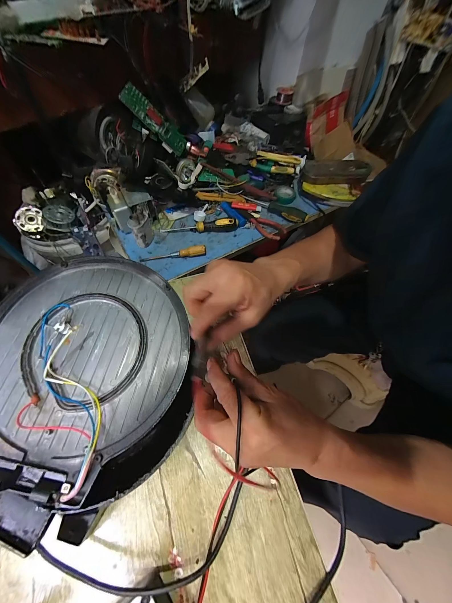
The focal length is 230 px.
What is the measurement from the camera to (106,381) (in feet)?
1.092

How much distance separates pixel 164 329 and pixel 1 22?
25.78 inches

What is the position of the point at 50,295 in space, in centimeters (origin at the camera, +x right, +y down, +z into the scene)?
(-29.2, -1.0, 38.1)

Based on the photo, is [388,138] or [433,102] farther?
[388,138]

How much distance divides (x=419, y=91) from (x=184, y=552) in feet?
5.342

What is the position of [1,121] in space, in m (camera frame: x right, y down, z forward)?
(-0.516, -0.413, 0.526)

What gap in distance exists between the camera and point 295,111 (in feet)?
2.452

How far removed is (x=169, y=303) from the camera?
38.2cm

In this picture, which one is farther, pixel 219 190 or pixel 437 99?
pixel 437 99

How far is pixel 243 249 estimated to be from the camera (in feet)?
1.896

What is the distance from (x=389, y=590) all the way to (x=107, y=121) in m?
1.525

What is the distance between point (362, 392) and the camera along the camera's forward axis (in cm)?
78.0

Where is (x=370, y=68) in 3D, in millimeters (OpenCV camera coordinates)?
(538, -867, 853)

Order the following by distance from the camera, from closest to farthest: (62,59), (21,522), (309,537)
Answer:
(21,522), (309,537), (62,59)

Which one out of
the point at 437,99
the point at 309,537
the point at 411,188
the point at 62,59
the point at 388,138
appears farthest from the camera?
the point at 388,138

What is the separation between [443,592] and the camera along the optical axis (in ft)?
2.099

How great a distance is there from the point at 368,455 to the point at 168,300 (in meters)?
0.326

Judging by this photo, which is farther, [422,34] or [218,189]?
[422,34]

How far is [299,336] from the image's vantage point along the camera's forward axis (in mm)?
423

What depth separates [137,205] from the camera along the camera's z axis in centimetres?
53.7

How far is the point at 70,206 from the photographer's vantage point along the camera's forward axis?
0.744m

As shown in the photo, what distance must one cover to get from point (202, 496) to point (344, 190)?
2.564 ft

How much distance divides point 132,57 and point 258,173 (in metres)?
0.398
